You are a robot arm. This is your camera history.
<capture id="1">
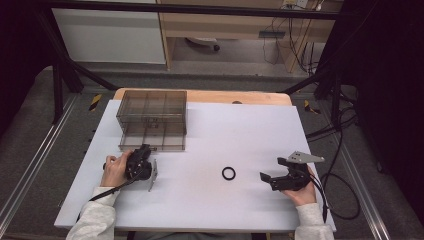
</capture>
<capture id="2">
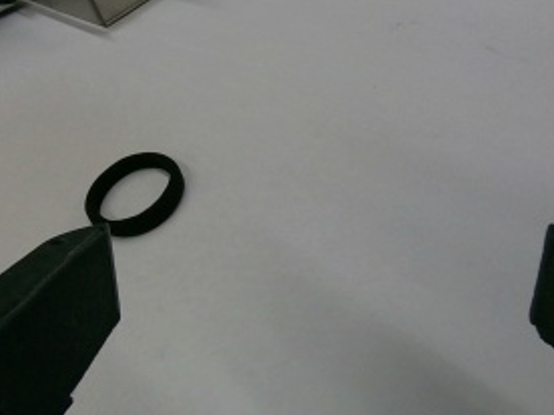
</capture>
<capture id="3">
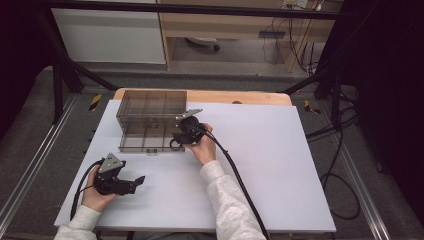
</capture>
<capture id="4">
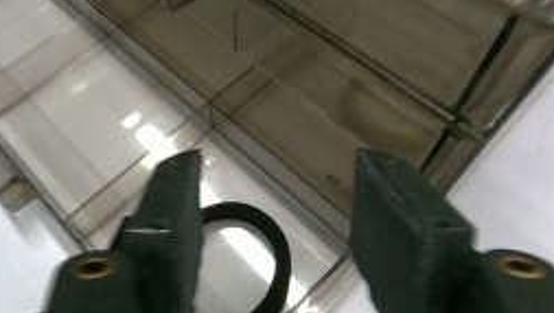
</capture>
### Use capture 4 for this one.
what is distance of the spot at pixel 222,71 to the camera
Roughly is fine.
20 cm

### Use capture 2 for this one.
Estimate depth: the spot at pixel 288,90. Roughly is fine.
24 cm

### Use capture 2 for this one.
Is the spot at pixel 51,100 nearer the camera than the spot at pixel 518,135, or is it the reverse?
The spot at pixel 518,135

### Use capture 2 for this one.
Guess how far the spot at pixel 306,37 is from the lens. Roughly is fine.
27 cm

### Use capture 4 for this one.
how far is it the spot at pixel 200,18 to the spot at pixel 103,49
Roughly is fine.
7 cm

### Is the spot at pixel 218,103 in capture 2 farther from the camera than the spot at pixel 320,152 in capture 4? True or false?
True

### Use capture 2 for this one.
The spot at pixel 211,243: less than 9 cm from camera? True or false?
False

